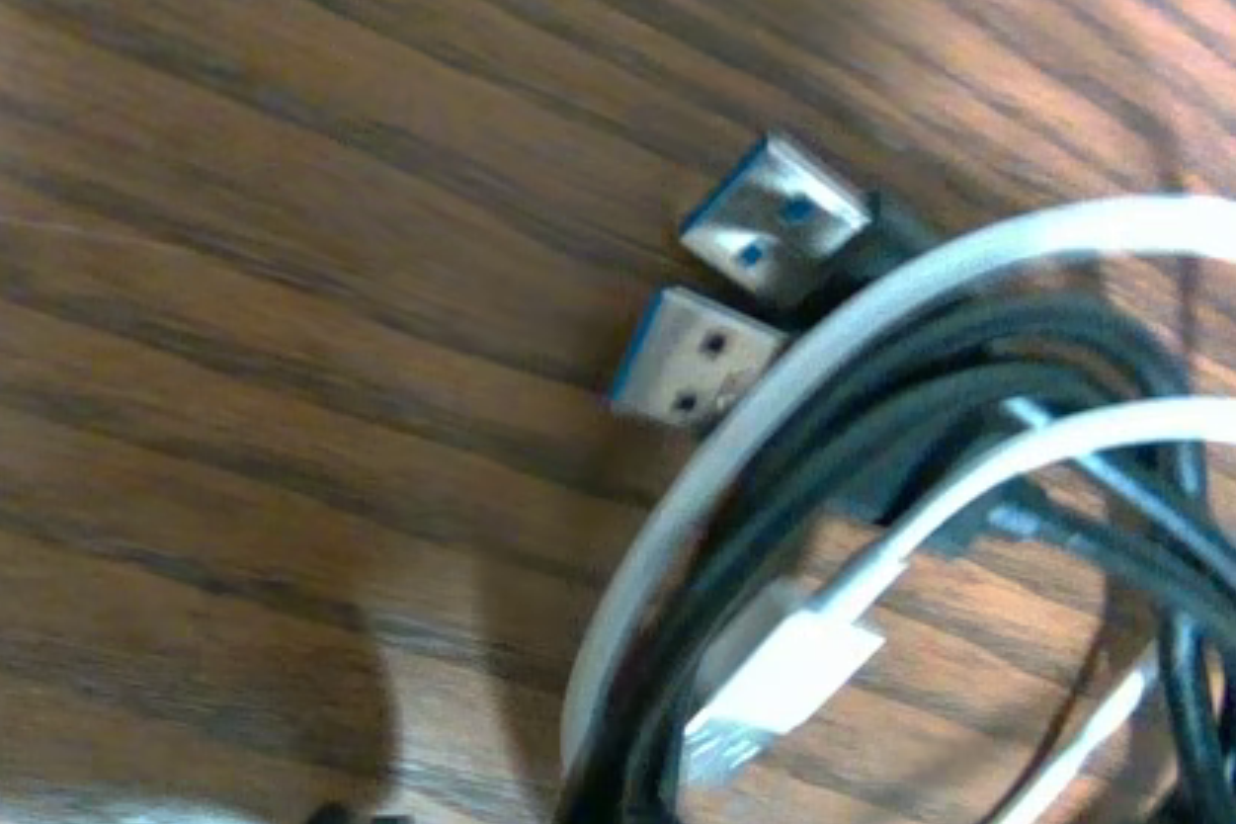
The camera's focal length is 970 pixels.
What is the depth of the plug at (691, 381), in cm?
9.9
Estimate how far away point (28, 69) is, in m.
0.07
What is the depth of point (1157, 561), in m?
0.12
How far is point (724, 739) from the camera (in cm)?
10.8
